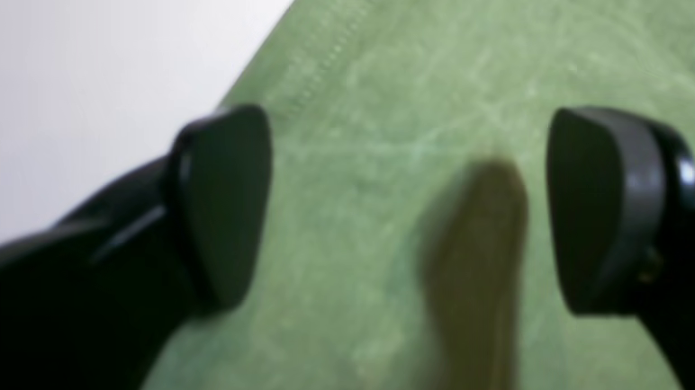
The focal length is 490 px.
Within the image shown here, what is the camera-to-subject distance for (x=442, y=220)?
0.428ft

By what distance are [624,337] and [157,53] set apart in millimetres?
144

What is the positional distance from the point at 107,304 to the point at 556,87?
121 mm

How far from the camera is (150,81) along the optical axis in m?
0.120

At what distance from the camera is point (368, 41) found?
0.129 meters

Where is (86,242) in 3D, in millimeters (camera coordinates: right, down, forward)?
(-33, 6, 69)

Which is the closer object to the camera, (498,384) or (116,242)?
(116,242)

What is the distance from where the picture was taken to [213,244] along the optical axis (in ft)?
0.280

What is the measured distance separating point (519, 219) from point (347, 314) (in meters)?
0.053

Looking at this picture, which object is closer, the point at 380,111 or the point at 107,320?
the point at 107,320

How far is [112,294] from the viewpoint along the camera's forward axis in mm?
73

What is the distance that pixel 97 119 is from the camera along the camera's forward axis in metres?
0.118

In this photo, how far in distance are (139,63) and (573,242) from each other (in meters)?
0.103

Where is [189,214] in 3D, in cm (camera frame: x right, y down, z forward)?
(-2.3, 0.3, 7.8)

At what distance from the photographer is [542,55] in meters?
0.135

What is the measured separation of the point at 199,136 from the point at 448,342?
0.085 meters

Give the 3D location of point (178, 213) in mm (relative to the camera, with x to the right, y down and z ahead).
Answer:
(-25, 3, 78)

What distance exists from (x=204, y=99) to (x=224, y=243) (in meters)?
0.047

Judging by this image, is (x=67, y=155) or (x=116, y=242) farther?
(x=67, y=155)

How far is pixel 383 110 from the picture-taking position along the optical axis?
0.427ft

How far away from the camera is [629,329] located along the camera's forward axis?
13.2 cm
